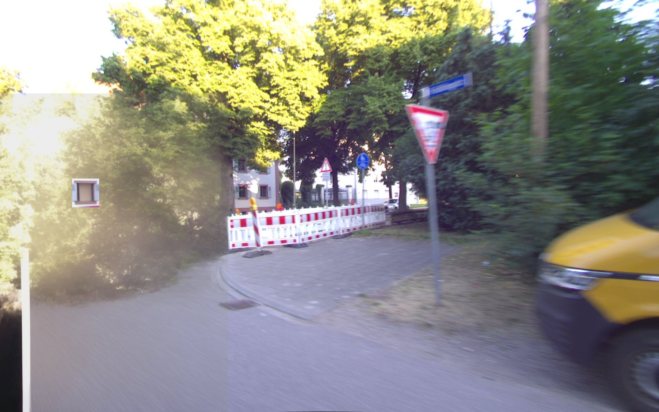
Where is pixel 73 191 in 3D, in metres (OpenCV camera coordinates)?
(-19.72, -1.05, 26.97)

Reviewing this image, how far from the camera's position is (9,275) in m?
7.87

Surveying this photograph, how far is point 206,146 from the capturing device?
21.8 metres

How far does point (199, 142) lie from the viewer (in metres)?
21.8

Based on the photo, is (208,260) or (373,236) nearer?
(208,260)

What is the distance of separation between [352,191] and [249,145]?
34502 mm

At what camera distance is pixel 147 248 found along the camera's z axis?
12.1 metres

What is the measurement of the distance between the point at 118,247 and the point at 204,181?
942 inches

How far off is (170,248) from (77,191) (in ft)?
69.1

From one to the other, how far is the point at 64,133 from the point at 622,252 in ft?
108

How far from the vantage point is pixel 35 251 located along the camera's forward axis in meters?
11.8

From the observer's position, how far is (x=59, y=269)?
28.1 feet

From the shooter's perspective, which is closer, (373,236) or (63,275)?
(63,275)

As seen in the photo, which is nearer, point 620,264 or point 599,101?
point 620,264

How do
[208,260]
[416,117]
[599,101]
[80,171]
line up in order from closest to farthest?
1. [416,117]
2. [599,101]
3. [208,260]
4. [80,171]

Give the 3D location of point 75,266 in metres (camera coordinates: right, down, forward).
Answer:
(-6.53, 1.56, 8.99)

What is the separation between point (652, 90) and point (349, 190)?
166 feet

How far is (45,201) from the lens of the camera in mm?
25799

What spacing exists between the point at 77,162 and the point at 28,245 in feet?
54.8

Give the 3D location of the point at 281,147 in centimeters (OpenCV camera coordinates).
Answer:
(-387, -509, 3109)

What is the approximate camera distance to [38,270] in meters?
8.39

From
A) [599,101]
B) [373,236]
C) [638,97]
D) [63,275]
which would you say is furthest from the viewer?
[373,236]

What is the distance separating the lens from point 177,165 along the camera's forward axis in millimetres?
33433
